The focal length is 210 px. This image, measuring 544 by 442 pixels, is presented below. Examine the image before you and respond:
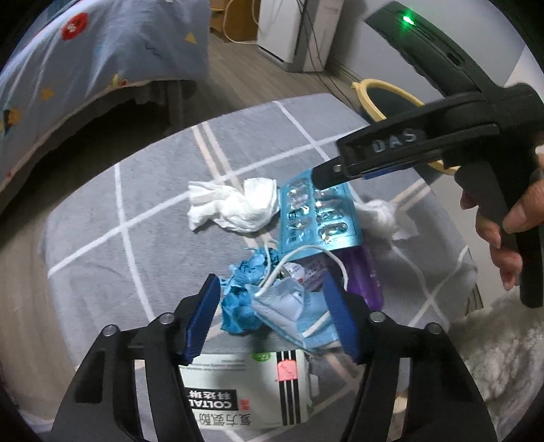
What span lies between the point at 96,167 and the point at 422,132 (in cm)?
74.7

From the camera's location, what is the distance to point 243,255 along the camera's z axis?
7.35 inches

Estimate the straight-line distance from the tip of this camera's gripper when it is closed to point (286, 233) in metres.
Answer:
0.056

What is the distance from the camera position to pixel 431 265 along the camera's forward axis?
7.80 inches

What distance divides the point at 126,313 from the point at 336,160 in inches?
8.56

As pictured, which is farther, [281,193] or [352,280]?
[281,193]

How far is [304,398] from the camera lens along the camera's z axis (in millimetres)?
120

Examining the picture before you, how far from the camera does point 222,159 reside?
0.230 metres

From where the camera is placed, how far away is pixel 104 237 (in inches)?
6.75

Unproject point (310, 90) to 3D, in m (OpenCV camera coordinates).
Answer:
(0.161, -0.564, 0.744)

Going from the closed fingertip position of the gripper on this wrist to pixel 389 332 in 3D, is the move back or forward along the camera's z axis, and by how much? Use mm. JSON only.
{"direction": "back", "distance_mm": 68}

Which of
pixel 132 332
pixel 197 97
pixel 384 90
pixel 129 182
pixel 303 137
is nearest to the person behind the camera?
pixel 132 332

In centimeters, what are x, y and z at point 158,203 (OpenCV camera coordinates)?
(-12.0, -2.2, 19.7)

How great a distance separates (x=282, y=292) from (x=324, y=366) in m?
0.094

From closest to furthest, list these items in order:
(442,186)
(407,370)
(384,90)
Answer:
(407,370) → (384,90) → (442,186)

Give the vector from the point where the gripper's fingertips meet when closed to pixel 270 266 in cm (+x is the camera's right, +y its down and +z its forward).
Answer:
(-0.2, -0.4, 2.3)

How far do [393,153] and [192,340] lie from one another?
0.382ft

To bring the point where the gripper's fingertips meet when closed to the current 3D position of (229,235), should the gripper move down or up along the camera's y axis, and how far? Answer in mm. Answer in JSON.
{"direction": "up", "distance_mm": 25}

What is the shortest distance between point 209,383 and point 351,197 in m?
0.186

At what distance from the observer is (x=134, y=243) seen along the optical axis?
0.175 metres

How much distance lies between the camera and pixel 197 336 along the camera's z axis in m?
0.075

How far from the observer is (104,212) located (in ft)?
0.598

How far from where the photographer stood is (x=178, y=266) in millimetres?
174

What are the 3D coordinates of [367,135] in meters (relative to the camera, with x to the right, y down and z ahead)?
(0.044, -0.042, 0.084)

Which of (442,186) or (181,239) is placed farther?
(442,186)

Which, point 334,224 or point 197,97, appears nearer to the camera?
point 334,224

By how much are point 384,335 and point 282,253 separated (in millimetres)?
113
